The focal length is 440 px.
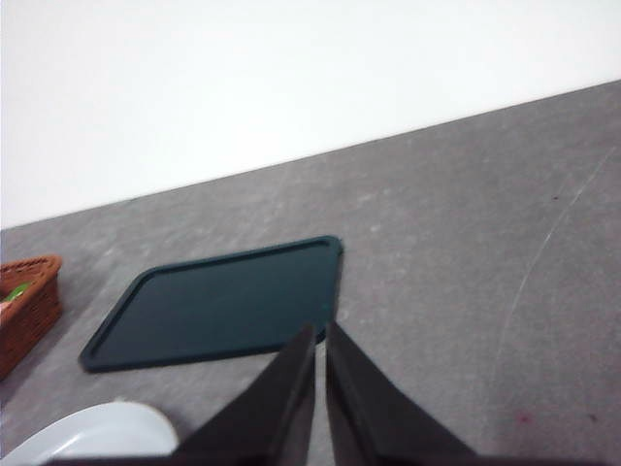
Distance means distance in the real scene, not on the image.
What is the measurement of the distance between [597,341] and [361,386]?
0.284m

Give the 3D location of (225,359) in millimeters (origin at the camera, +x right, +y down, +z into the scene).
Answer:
(-83, 115, 393)

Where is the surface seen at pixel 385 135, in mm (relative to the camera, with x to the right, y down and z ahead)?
(112, -160, 729)

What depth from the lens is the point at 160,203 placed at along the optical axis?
0.777 metres

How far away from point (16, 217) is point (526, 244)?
3.135 feet

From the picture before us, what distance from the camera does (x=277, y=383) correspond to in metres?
0.088

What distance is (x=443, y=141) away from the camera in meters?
0.647

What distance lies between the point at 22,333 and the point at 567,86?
794mm

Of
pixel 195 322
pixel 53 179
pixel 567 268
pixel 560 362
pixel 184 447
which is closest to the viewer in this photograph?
pixel 184 447

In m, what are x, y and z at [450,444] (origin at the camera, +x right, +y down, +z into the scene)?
(0.021, 0.033, 0.069)

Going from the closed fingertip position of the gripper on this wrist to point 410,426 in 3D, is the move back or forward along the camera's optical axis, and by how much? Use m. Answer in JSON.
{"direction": "back", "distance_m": 0.050}

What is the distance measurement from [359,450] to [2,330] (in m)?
0.511

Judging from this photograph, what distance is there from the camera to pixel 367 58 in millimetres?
671

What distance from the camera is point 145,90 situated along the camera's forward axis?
29.03 inches

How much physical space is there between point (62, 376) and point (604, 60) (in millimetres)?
805

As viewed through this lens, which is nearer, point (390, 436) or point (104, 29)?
point (390, 436)

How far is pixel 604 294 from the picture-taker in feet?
1.085

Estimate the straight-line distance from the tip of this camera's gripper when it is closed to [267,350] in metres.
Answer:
0.273

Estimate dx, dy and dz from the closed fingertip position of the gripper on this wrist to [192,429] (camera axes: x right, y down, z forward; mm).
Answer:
(-98, 123, 216)

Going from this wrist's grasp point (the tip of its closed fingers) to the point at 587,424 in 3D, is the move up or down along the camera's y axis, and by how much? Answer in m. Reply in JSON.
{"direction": "down", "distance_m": 0.083}

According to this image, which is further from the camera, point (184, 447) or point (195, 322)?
point (195, 322)

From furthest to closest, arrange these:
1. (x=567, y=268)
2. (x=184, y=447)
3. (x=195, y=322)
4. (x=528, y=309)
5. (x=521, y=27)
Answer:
(x=521, y=27)
(x=195, y=322)
(x=567, y=268)
(x=528, y=309)
(x=184, y=447)

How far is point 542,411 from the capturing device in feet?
0.890

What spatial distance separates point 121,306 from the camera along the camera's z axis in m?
0.506

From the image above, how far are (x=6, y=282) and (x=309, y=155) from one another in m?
0.476

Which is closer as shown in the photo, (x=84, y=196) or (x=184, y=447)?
(x=184, y=447)

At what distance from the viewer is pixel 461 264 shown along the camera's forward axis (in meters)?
0.406
